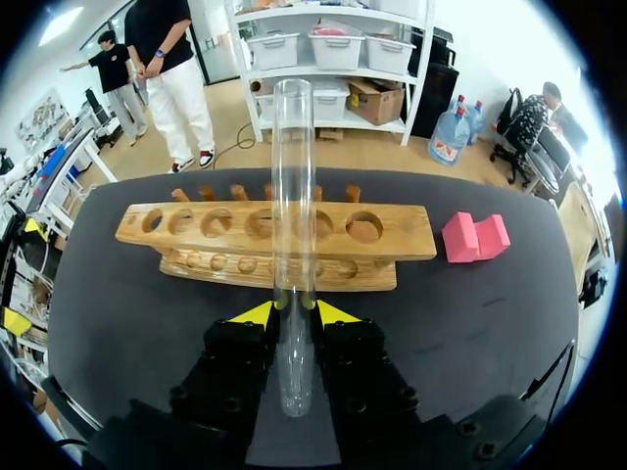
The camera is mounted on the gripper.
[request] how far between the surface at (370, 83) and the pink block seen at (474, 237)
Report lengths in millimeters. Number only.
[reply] 1453
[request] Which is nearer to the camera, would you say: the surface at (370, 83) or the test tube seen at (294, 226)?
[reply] test tube seen at (294, 226)
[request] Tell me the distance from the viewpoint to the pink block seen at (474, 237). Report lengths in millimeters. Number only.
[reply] 155
